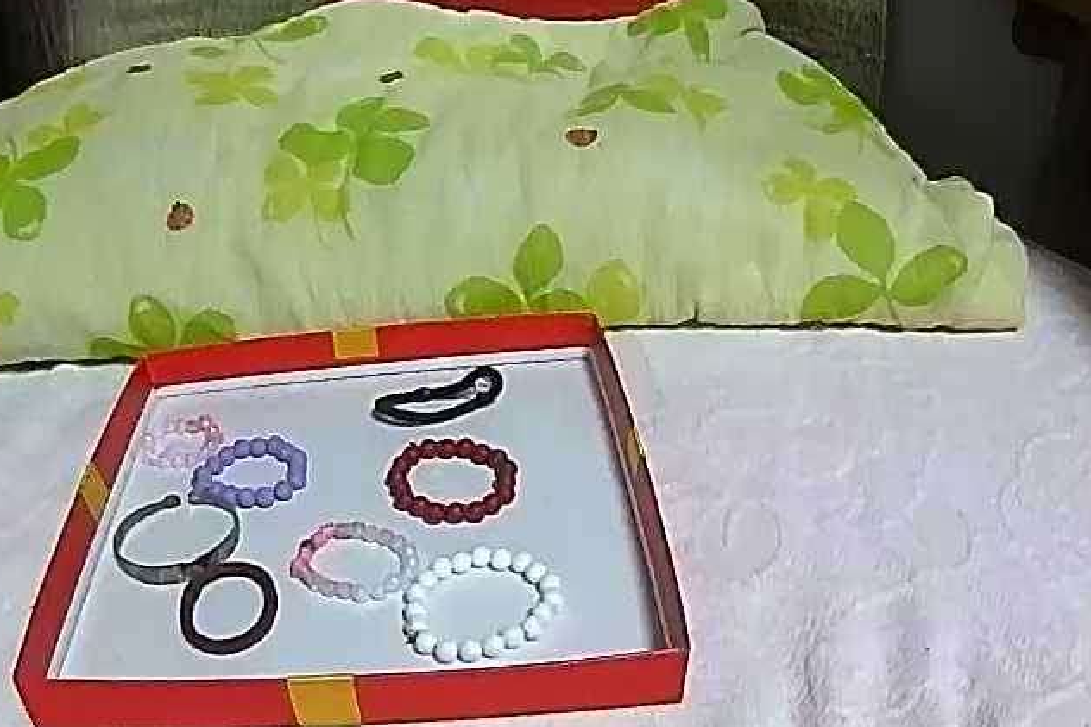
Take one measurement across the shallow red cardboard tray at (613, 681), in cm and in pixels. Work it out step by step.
Actual span ≈ 27.9 cm
Edges: (56, 544), (656, 507)
Span in the image = sqrt((656 - 56)^2 + (544 - 507)^2) = 601 px
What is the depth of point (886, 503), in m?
0.486
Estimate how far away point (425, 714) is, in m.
0.396
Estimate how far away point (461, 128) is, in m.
0.644
